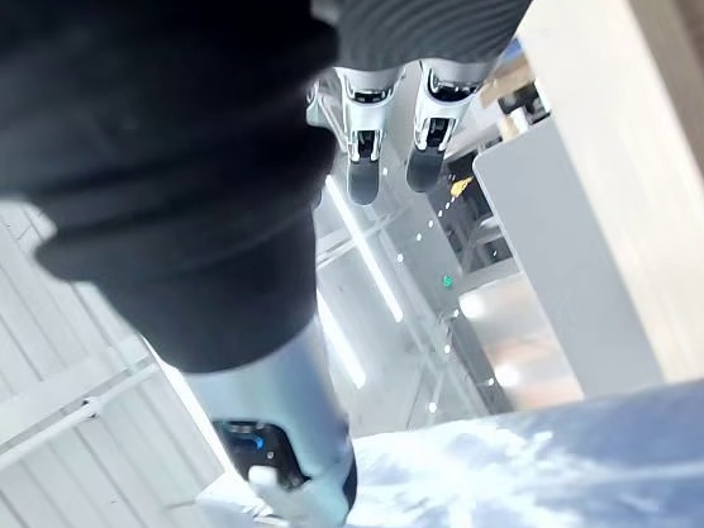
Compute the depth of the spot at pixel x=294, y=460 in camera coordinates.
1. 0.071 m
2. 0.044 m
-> 1
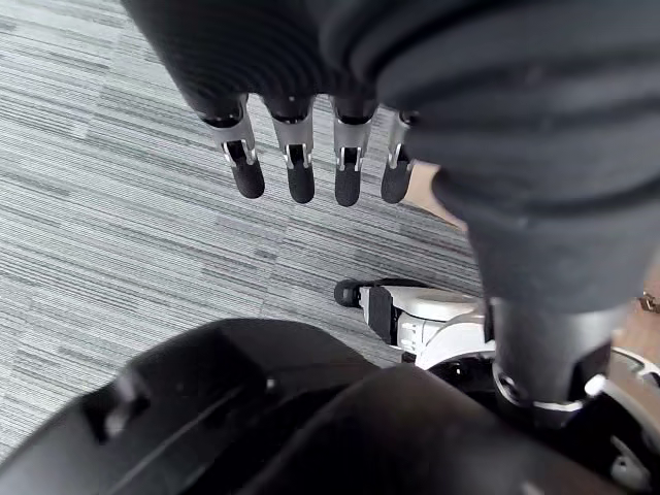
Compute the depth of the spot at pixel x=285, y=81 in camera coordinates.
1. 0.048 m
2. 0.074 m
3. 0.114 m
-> 2
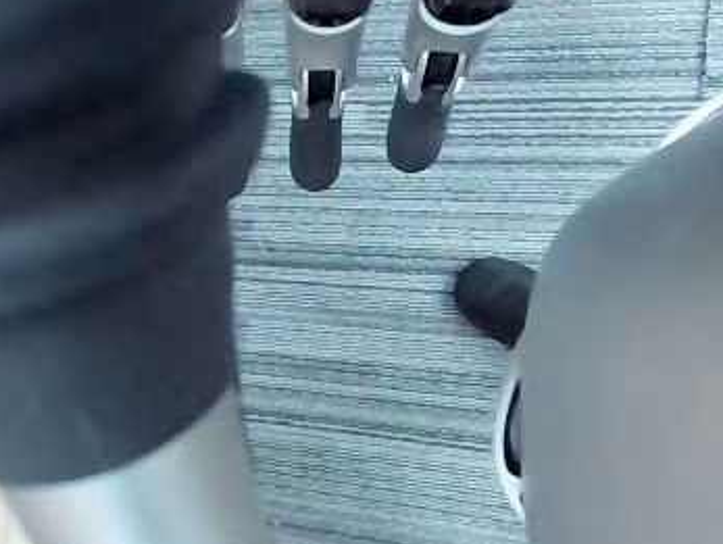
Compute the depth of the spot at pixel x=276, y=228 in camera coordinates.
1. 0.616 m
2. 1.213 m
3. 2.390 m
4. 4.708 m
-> 1
